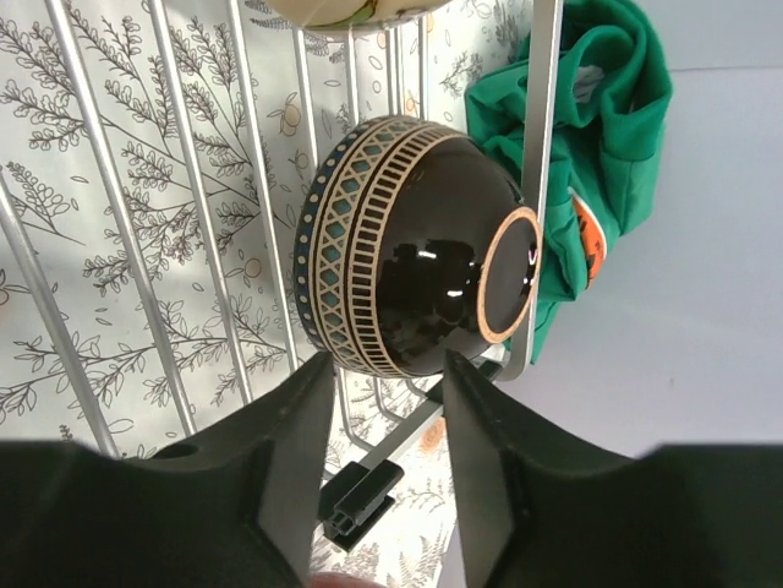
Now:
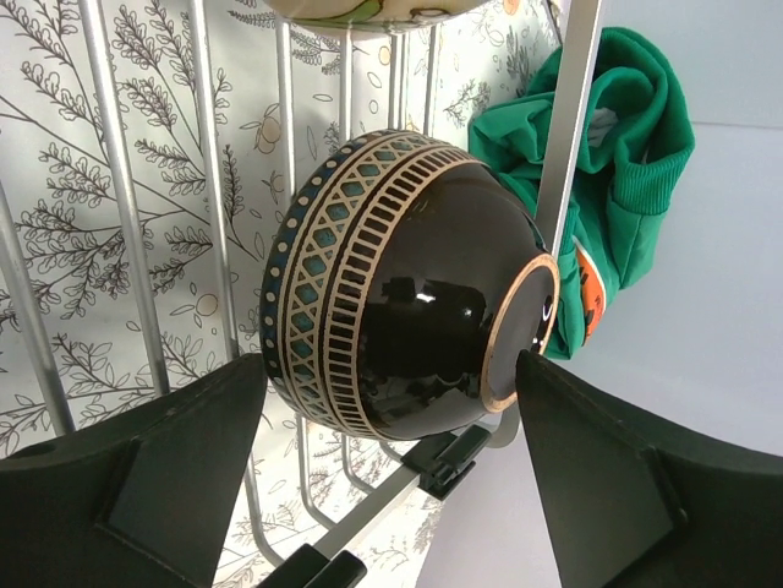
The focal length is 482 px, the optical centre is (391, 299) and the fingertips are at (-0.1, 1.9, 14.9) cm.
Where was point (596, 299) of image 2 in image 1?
[596, 244]
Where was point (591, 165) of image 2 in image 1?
[580, 121]
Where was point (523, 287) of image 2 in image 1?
[505, 237]
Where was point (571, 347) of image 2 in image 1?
[576, 290]
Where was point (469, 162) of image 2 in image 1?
[454, 136]
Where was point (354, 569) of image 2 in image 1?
[392, 472]
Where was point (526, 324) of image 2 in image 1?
[514, 268]
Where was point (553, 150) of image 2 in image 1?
[531, 116]
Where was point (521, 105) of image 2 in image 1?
[511, 72]
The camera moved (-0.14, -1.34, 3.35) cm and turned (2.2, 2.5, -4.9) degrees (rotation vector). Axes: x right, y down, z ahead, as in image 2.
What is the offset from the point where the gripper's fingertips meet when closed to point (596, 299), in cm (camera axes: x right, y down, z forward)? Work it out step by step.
Same point in image 1: (596, 244)
Lens distortion: small
Without the rotation = (596, 244) rotated by (-2.2, -2.5, 4.9) degrees = (574, 280)
Shift in x = 574 - 596 = -22 px
Pixels from centre = 574 - 391 = 183 px
Depth = (focal length × move right - pixels from centre × move ahead) / shift = (482 × (-0.14) - 183 × 3.35) / (-22) = (-67.48 - 613.05) / (-22) = -680.53 / (-22) = 30.9 cm
Right of the camera = (x - centre x) × depth / focal length = (596 - 391) × 30.9 / 482 = 13.1 cm
Down from the camera = (y - centre y) × depth / focal length = (299 - 299) × 30.9 / 482 = 0.0 cm
From the fingertips = (right, down, depth) - fingertips = (13.1, 0.0, 30.9) - (-0.1, 1.9, 14.9) = (13.2, -1.9, 16.0) cm
If I closed now, would that point be between the fingertips? no
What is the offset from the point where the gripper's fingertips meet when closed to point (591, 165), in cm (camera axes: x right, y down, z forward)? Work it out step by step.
Same point in image 1: (580, 121)
Lens distortion: small
Without the rotation = (580, 121) rotated by (-2.2, -2.5, 4.9) degrees = (567, 160)
Shift in x = 567 - 591 = -24 px
Pixels from centre = 567 - 391 = 176 px
Depth = (focal length × move right - pixels from centre × move ahead) / shift = (482 × (-0.14) - 176 × 3.35) / (-24) = (-67.48 - 589.6) / (-24) = -657.08 / (-24) = 27.4 cm
Right of the camera = (x - centre x) × depth / focal length = (591 - 391) × 27.4 / 482 = 11.4 cm
Down from the camera = (y - centre y) × depth / focal length = (165 - 299) × 27.4 / 482 = -7.6 cm
From the fingertips = (right, down, depth) - fingertips = (11.4, -7.6, 27.4) - (-0.1, 1.9, 14.9) = (11.5, -9.5, 12.5) cm
If I closed now, would that point be between the fingertips? no
